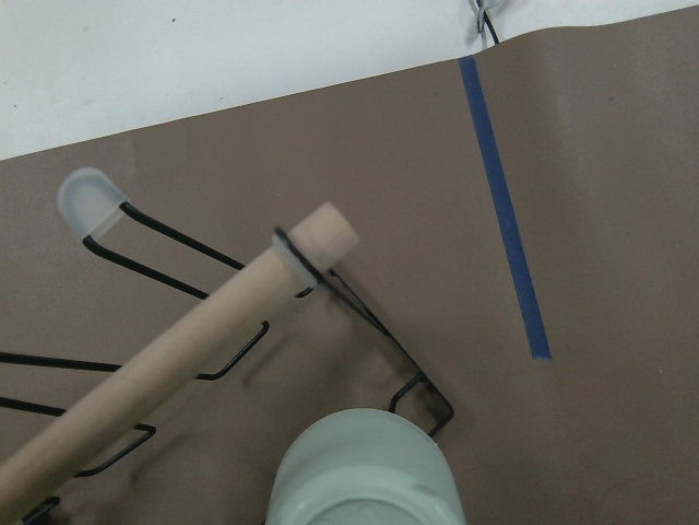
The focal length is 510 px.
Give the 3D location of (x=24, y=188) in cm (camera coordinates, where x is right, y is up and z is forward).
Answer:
(-22.8, 5.4, 35.5)

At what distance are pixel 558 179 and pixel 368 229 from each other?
117 millimetres

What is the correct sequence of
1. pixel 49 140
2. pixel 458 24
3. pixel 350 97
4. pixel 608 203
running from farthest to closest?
pixel 49 140 > pixel 458 24 > pixel 350 97 > pixel 608 203

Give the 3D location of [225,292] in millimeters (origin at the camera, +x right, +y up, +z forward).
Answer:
(-31, -7, 127)

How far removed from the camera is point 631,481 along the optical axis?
0.866 feet

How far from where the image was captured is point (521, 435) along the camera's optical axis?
0.906ft

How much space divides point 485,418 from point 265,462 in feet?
0.41

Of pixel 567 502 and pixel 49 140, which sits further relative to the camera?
pixel 49 140

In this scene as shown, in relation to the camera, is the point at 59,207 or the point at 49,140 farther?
the point at 49,140

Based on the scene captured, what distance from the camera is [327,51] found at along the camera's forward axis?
0.47m

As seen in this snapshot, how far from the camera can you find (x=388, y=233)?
0.31 metres

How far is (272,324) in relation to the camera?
308mm

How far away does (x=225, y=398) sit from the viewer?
0.991 ft

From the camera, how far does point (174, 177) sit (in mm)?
340

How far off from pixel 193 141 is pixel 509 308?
23.1 cm

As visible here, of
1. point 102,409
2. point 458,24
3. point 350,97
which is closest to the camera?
point 102,409

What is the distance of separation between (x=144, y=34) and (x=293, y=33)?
0.15m

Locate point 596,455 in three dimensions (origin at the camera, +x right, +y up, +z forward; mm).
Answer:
(131, -101, 269)

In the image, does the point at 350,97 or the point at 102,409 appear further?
the point at 350,97

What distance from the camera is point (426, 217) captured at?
31.0cm

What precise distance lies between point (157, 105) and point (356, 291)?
1.000 ft

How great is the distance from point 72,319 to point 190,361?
9.71 inches

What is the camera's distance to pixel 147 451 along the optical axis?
30.2 cm
